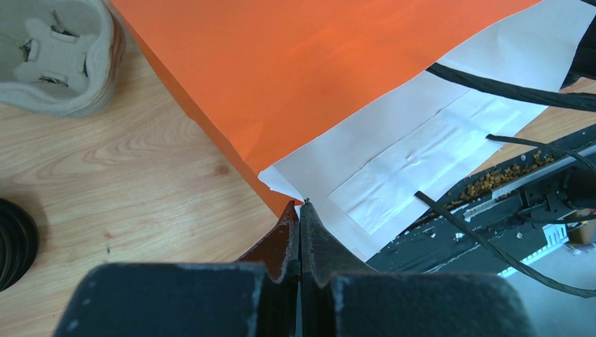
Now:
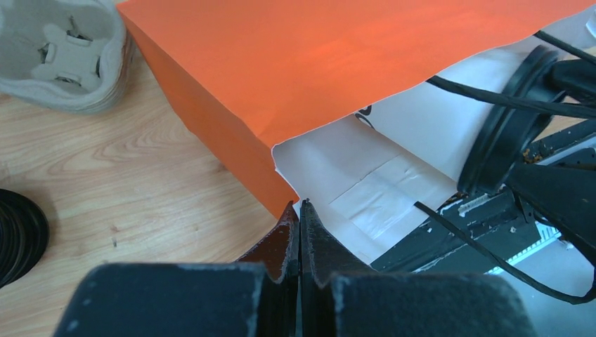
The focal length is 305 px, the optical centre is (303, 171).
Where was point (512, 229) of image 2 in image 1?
[519, 235]
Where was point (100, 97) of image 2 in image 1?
[87, 102]
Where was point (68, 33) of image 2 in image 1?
[52, 28]
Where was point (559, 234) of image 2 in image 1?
[566, 239]
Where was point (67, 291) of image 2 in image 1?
[60, 298]
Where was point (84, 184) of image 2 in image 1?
[75, 188]
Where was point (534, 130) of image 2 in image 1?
moved
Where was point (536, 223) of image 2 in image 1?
[544, 228]
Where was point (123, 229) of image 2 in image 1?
[116, 235]
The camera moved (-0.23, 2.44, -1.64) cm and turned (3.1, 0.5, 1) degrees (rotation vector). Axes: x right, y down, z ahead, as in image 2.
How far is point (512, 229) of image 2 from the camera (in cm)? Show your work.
In image 1: (519, 235)
Lens distortion: small
With the camera's turn undone = (519, 235) rotated by (-3.1, -0.5, -1) degrees = (519, 248)
Parallax in y = 248 - 229 = 19 px
Pixels from centre = 248 - 171 = 77 px
Depth = (focal length · move down - pixels from centre · move ahead) / parallax = (305 · 2.44 - 77 · (-1.64)) / 19 = (744.2 - (-126.28)) / 19 = 870.48 / 19 = 45.8 cm
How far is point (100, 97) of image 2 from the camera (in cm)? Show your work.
In image 1: (87, 102)
Lens distortion: small
With the camera's turn undone = (87, 102) rotated by (-3.1, -0.5, -1) degrees = (84, 123)
Parallax in y = 123 - 97 = 26 px
Pixels from centre = 123 - 171 = -48 px
Depth = (focal length · move down - pixels from centre · move ahead) / parallax = (305 · 2.44 - (-48) · (-1.64)) / 26 = (744.2 - 78.72) / 26 = 665.48 / 26 = 25.6 cm
